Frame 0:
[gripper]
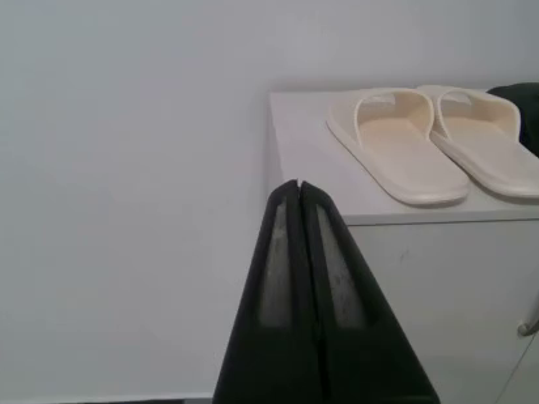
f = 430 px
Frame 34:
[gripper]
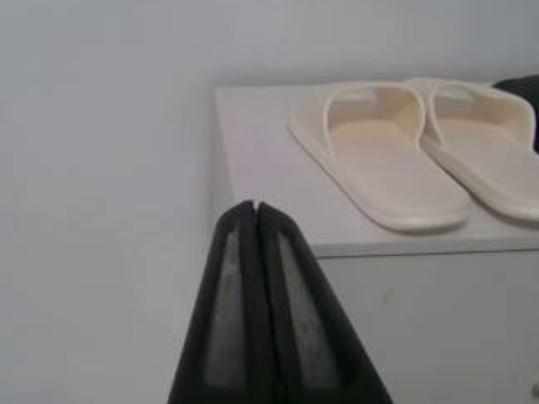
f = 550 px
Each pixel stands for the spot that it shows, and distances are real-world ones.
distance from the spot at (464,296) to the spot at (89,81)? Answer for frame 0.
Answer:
0.472m
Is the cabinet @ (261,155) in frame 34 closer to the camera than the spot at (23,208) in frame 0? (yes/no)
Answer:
yes
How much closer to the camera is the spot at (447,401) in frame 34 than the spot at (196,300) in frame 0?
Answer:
0.297m
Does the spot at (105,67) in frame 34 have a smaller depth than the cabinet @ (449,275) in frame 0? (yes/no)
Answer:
no
